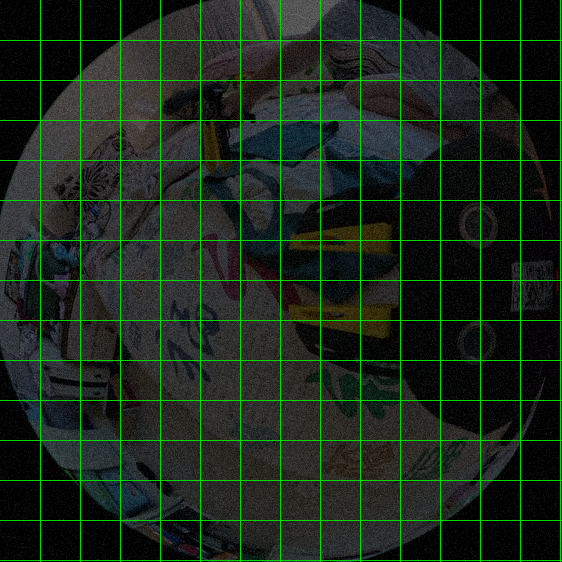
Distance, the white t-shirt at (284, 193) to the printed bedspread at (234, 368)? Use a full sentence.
From the white t-shirt at (284, 193) to the printed bedspread at (234, 368) it is 257 millimeters.
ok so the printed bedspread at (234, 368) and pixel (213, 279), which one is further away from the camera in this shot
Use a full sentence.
Out of the printed bedspread at (234, 368) and pixel (213, 279), the one further from the camera is pixel (213, 279).
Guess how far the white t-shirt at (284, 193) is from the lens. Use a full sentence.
The white t-shirt at (284, 193) is at a depth of 236 millimeters.
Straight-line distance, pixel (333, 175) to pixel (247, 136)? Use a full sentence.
From pixel (333, 175) to pixel (247, 136) it is 393 millimeters.
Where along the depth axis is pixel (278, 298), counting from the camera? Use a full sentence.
Pixel (278, 298) has a depth from the camera of 198 millimeters.
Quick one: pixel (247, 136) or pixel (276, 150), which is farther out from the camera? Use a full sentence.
Between pixel (276, 150) and pixel (247, 136), the object deeper in the scene is pixel (247, 136).
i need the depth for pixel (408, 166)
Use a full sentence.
The camera depth at pixel (408, 166) is 219 millimeters.
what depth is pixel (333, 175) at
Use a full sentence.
The distance from the camera to pixel (333, 175) is 236 millimeters.
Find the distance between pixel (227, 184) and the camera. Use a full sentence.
In camera coordinates, pixel (227, 184) has a depth of 275 millimeters.
